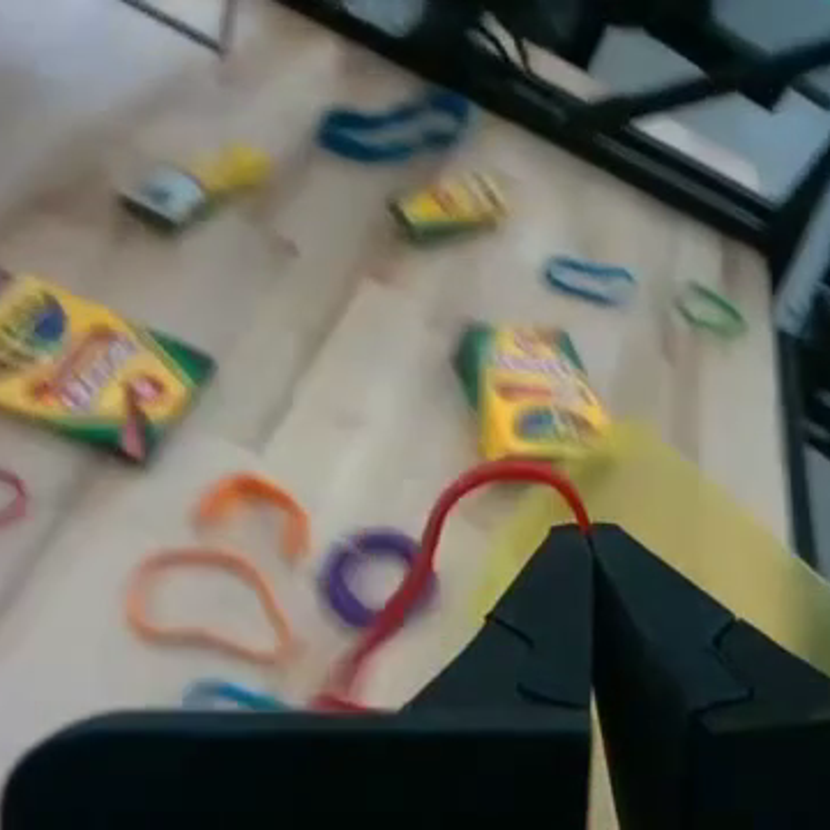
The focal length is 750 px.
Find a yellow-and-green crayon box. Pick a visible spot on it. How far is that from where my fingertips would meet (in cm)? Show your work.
Where the fingertips would meet: at (589, 552), depth ≈ 11.0 cm
Yellow-and-green crayon box: at (517, 360), depth ≈ 44.2 cm
Forward = object depth - fingertip depth = 44.2 - 11.0 = 33.2 cm
Right of the fingertips ≈ -1.2 cm
Down from the fingertips ≈ -5.5 cm
Distance = sqrt(forward^2 + right^2 + down^2) = sqrt(33.2^2 + (-1.2)^2 + (-5.5)^2) = 33.7 cm
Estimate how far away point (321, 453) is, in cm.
38.1
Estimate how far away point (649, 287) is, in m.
0.603
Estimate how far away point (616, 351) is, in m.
0.533
